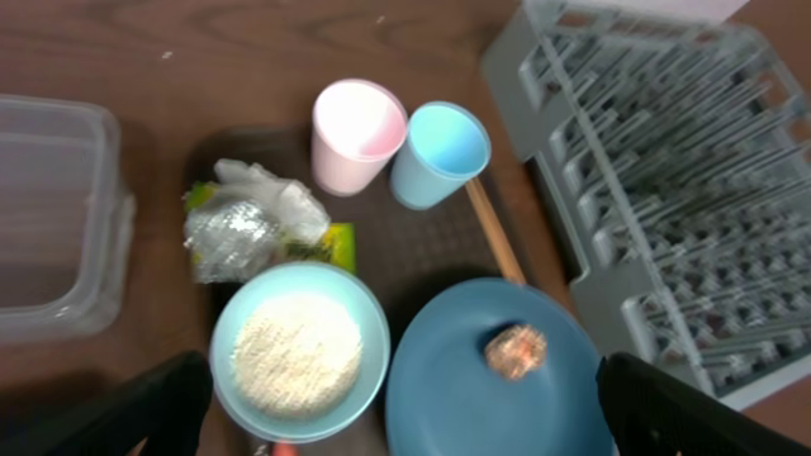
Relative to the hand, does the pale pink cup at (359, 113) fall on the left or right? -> For the pale pink cup at (359, 113), it's left.
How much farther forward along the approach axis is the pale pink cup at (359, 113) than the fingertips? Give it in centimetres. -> About 29.9 cm, forward only.
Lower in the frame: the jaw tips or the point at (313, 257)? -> In the frame, the jaw tips appear lower than the point at (313, 257).
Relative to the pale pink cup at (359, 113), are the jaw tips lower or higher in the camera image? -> The jaw tips are lower in the camera image.
